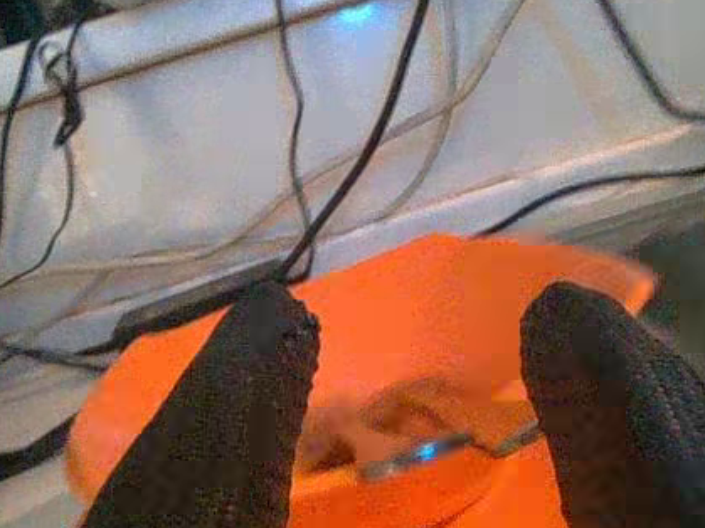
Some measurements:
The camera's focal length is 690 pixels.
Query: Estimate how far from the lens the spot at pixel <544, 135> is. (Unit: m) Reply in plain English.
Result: About 0.528 m from the camera.
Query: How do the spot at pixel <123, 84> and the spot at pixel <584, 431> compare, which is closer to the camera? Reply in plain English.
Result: The spot at pixel <584, 431>, by the look of it.
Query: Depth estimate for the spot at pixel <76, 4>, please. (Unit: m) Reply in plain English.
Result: It's roughly 0.514 m from the lens.
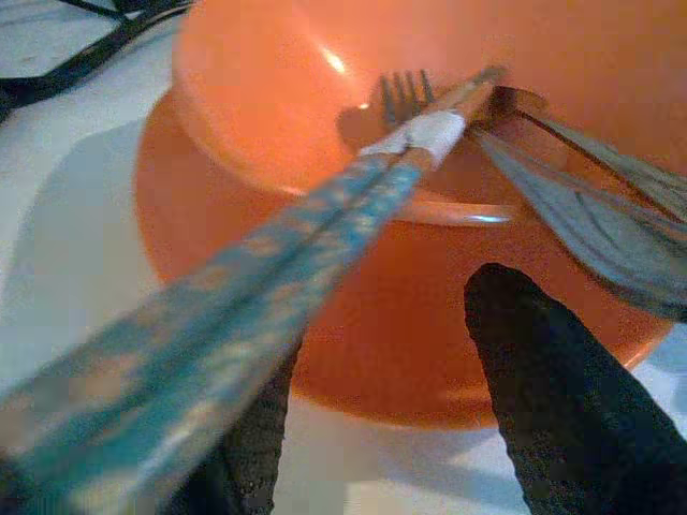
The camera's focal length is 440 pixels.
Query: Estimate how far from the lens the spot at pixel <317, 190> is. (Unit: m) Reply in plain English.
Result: About 0.073 m from the camera.
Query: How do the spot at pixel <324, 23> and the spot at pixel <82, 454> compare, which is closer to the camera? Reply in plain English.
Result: The spot at pixel <82, 454>, by the look of it.
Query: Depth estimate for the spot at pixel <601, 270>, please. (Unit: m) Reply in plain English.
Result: It's roughly 0.062 m from the lens.
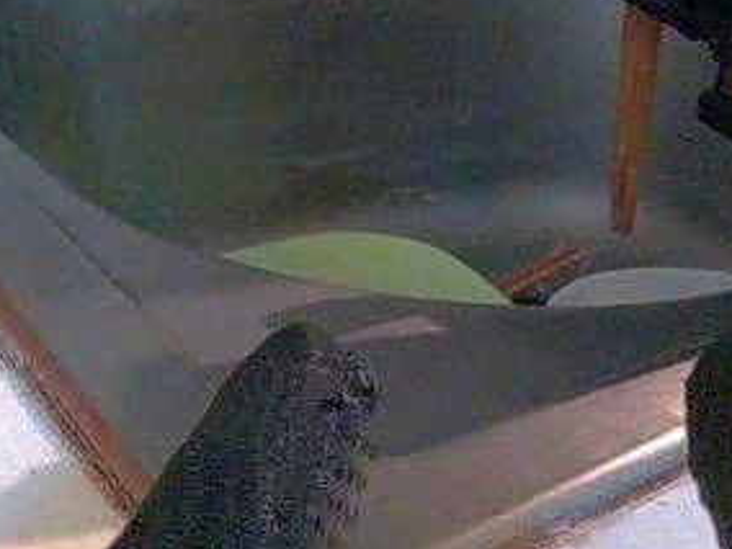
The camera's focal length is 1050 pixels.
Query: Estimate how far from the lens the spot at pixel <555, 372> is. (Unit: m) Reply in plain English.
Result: About 0.169 m from the camera.
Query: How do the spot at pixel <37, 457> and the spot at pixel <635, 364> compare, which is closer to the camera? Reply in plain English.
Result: The spot at pixel <37, 457>, by the look of it.
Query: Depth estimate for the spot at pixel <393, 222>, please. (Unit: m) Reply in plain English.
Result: It's roughly 0.607 m from the lens.
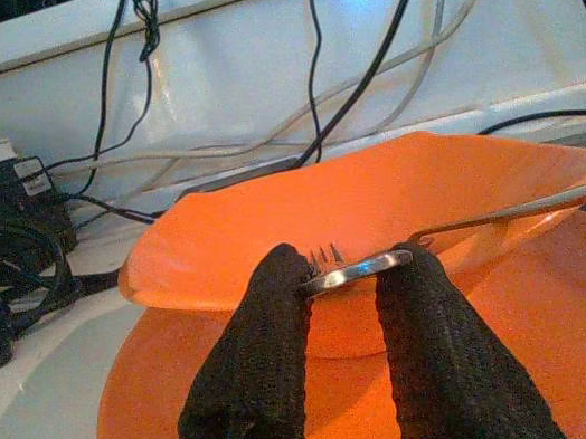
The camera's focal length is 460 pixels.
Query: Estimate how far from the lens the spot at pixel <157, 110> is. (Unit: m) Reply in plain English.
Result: About 0.493 m from the camera.
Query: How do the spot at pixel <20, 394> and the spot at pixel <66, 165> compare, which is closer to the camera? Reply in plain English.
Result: The spot at pixel <20, 394>, by the look of it.
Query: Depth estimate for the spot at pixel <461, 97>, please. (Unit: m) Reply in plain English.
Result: It's roughly 0.467 m from the lens.
